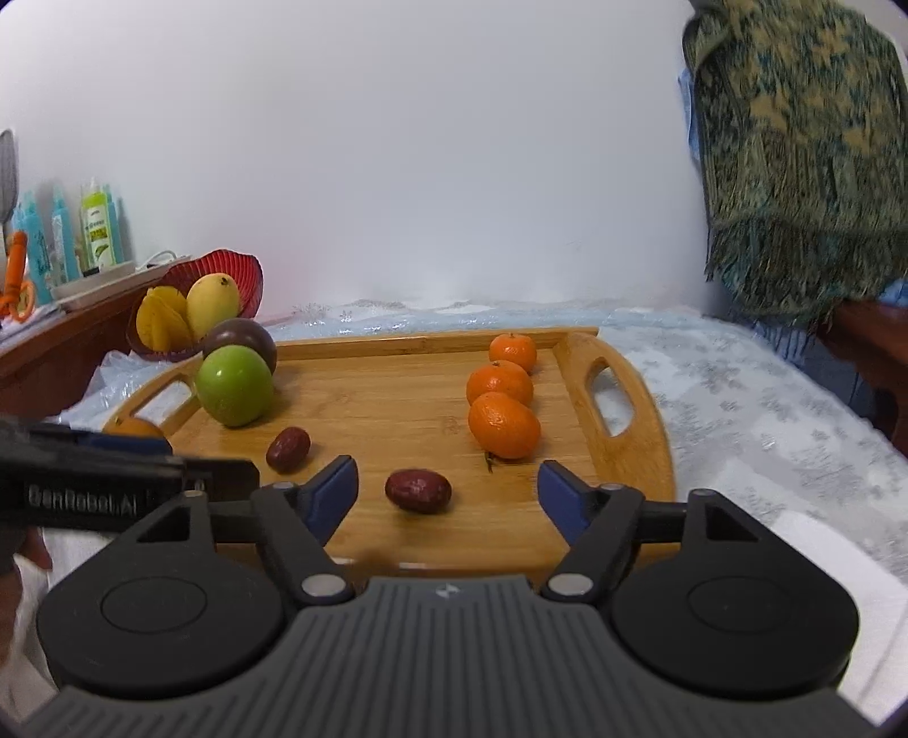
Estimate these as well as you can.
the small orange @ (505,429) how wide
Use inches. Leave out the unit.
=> 1.6
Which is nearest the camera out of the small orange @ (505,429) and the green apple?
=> small orange
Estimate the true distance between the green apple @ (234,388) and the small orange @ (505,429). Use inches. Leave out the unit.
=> 7.3
